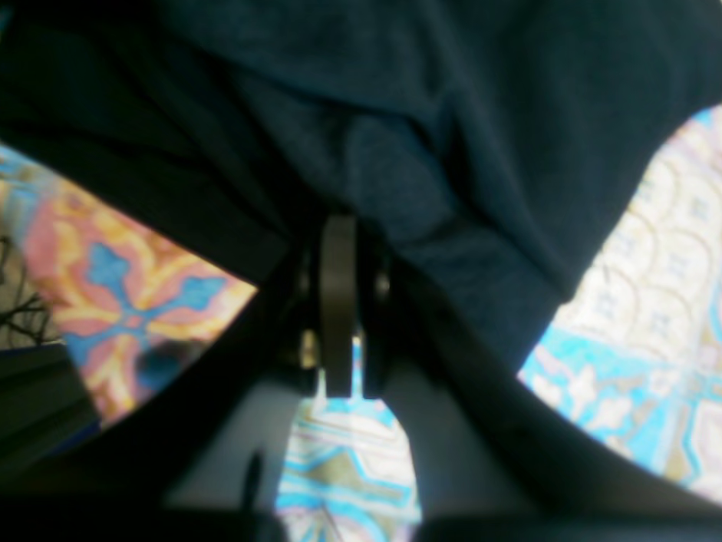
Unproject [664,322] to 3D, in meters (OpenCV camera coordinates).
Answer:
(0.135, 0.023, 0.191)

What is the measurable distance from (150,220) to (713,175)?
0.813ft

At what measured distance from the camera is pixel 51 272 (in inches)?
5.59

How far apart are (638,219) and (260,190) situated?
0.17 meters

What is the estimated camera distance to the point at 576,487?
0.156 ft

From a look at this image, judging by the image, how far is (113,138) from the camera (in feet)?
0.45

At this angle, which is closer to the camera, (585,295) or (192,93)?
(192,93)

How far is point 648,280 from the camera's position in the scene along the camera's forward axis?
7.50 inches

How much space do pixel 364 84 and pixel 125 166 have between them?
8.7cm

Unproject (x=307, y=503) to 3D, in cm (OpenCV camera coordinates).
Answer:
(-2.0, 8.7, 15.6)

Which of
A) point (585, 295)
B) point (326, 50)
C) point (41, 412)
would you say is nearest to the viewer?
point (326, 50)

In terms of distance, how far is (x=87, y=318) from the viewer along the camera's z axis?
143 millimetres

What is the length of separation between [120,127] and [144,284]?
5.4 centimetres

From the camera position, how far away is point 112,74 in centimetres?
13.6

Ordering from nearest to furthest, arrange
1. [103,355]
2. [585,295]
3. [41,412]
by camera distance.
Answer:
1. [103,355]
2. [585,295]
3. [41,412]

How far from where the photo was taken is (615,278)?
7.38 inches

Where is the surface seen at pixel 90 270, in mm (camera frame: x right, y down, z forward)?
(-95, 0, 144)

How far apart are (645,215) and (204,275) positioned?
0.626ft

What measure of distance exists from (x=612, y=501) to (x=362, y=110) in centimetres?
11.3

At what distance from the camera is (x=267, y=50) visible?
121 millimetres

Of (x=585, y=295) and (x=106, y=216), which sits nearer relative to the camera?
(x=106, y=216)

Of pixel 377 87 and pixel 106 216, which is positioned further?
pixel 106 216

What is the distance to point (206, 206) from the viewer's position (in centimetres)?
14.9
